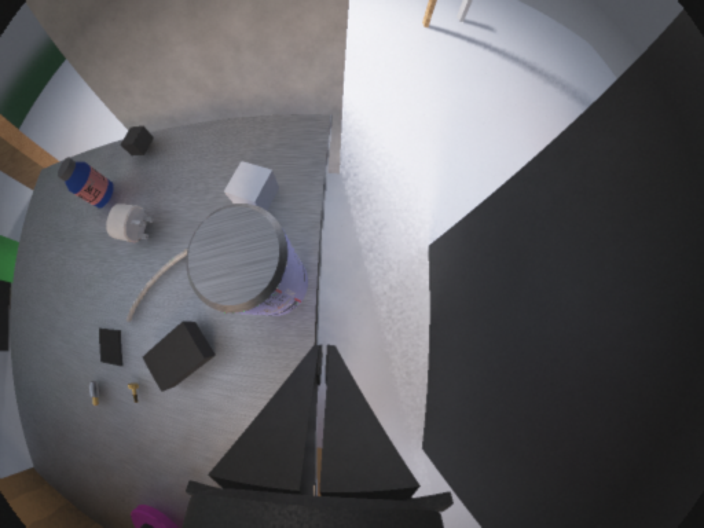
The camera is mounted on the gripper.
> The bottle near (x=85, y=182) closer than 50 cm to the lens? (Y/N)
Y
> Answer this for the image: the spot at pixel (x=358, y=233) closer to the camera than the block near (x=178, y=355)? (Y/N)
N
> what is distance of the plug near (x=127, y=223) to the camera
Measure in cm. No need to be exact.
22 cm
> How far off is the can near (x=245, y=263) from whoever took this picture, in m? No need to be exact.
0.14 m
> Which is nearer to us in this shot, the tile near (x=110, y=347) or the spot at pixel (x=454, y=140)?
the tile near (x=110, y=347)
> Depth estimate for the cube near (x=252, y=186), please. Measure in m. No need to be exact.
0.23 m
